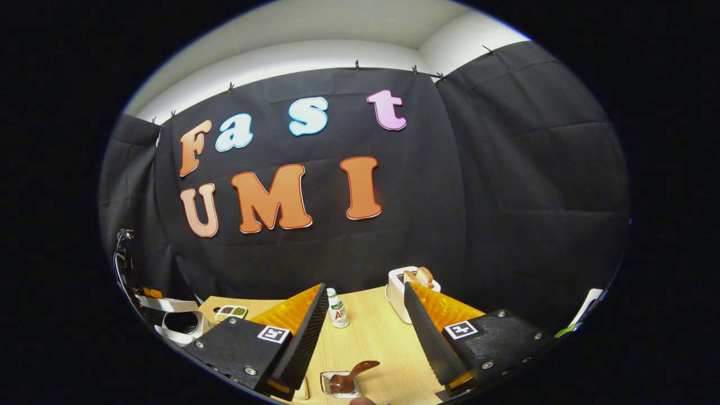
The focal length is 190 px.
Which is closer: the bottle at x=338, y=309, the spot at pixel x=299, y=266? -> the bottle at x=338, y=309
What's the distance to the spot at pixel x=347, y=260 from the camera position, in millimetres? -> roughly 871 mm
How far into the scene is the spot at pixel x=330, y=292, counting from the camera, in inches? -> roughly 19.6 in
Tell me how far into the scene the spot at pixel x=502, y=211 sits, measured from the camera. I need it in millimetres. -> roughly 685 mm
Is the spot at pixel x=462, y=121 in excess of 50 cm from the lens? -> yes
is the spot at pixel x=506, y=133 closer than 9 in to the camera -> no
